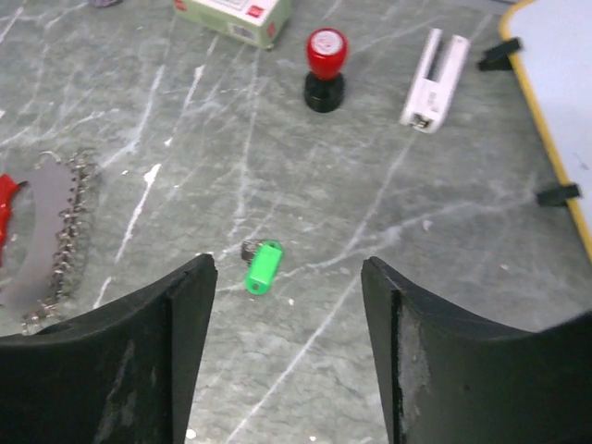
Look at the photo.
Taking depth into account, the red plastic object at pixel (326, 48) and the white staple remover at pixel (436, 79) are 115 millimeters apart.
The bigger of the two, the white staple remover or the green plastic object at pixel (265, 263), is the white staple remover.
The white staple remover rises 28 millimeters from the table.
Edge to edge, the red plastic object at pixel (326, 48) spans 33 millimeters.
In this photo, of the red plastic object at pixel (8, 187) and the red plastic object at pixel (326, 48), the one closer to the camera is the red plastic object at pixel (326, 48).
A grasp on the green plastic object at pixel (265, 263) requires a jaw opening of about 23 millimeters.
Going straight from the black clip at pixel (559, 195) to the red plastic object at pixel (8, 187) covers 496 millimeters.
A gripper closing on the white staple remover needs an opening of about 39 millimeters.
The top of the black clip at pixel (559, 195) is 37 millimeters above the table.
